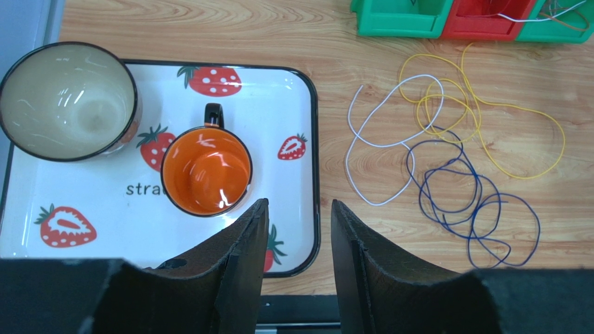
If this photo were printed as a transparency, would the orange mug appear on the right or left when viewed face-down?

right

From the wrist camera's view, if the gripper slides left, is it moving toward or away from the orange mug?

toward

